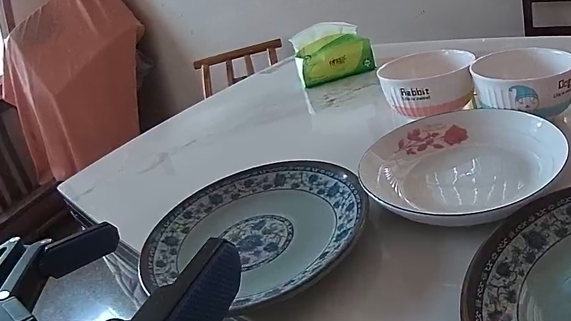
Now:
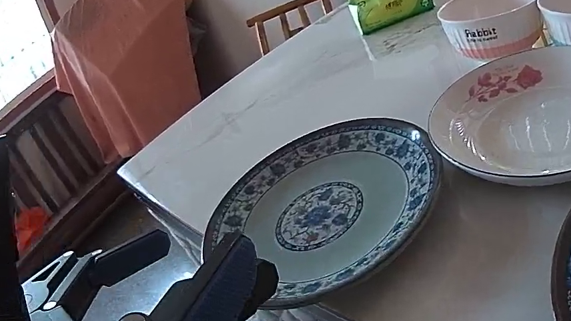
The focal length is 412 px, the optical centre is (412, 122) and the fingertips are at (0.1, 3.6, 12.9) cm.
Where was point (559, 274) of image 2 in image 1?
[467, 297]
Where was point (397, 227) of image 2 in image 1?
[324, 255]
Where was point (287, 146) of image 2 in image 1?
[226, 179]
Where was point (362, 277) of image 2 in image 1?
[288, 294]
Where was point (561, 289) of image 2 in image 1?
[468, 309]
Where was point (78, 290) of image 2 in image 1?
[28, 280]
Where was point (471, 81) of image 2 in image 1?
[402, 135]
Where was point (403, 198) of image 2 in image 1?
[331, 231]
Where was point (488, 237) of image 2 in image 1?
[404, 269]
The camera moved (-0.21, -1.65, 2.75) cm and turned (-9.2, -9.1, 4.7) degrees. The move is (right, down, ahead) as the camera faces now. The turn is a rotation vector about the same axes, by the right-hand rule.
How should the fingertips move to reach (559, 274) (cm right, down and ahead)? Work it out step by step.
In image 1: (467, 297)
Lens distortion: noticeable, but triangulation still works here
With the camera's turn undone = (467, 297) rotated by (9.2, 9.1, -4.7) degrees = (542, 220)
Shift in y = 220 - 274 = -54 px
Pixels from centre = 220 - 122 = 98 px
Depth = (focal length * move down - pixels from centre * move ahead) / shift = (412 * (-1.65) - 98 * 2.75) / (-54) = (-679.8 - 269.5) / (-54) = -949.3 / (-54) = 17.6 cm
Right of the camera ~ 6.9 cm
Down from the camera ~ 7.2 cm
From the fingertips = (right, down, depth) - fingertips = (6.9, 7.2, 17.6) - (0.1, 3.6, 12.9) = (6.8, 3.6, 4.7) cm
Between the fingers? no
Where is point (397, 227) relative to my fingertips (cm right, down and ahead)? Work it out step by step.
In image 1: (324, 255)
Lens distortion: too large to triangulate
Estimated depth ~ 24.8 cm
Right of the camera ~ -0.9 cm
Down from the camera ~ 6.5 cm
From the fingertips = (right, down, depth) - fingertips = (-0.9, 6.5, 24.8) - (0.1, 3.6, 12.9) = (-1.0, 2.9, 11.9) cm
Between the fingers? no
